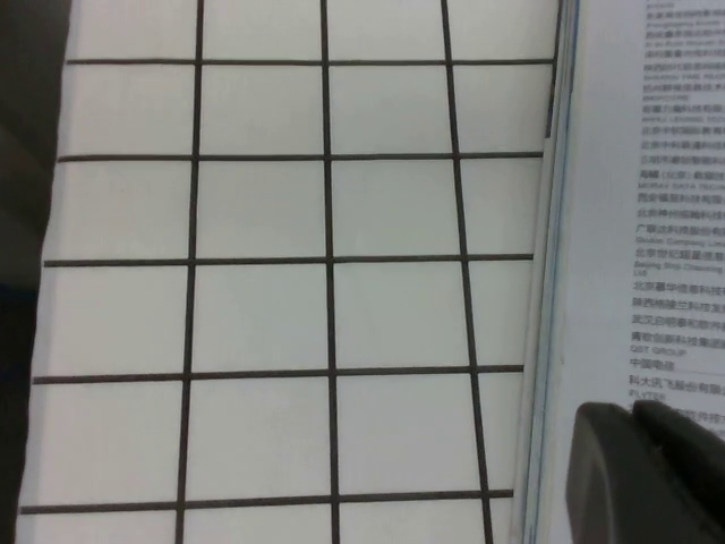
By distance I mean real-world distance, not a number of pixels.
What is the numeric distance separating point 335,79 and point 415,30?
46 millimetres

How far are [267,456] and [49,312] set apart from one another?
10.7 centimetres

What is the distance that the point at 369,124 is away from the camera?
1.001 feet

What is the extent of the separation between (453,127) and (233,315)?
128 millimetres

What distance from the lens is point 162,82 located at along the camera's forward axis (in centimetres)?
30.8

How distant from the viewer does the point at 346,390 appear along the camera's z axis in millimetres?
272

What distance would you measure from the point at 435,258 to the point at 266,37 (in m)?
0.130

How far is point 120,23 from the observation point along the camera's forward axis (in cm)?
31.7

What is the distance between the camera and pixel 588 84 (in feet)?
0.939

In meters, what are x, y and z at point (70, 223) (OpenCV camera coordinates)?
(-0.121, -0.024, 0.290)

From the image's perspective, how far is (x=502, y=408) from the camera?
27.1 cm

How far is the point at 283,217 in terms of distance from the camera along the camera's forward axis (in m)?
0.291

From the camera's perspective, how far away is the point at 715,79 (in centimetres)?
29.0

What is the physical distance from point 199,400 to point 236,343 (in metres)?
0.026

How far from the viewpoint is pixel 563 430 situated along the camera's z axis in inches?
9.74

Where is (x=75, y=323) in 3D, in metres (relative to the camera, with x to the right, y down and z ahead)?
(-0.113, 0.017, 0.276)

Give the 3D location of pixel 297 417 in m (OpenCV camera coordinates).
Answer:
(-0.024, 0.053, 0.267)
